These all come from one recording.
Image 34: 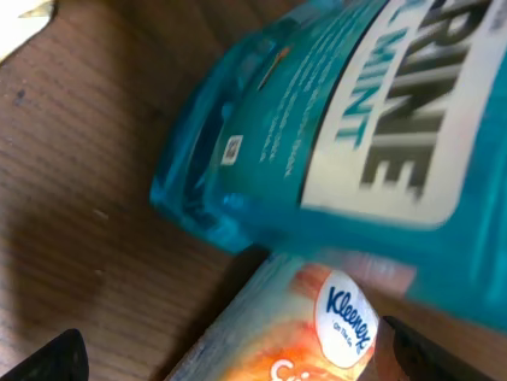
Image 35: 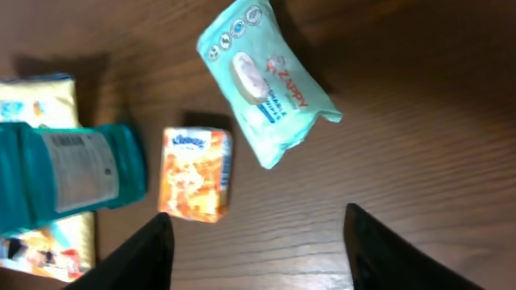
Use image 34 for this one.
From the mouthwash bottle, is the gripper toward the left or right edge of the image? left
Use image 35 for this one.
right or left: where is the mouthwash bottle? left
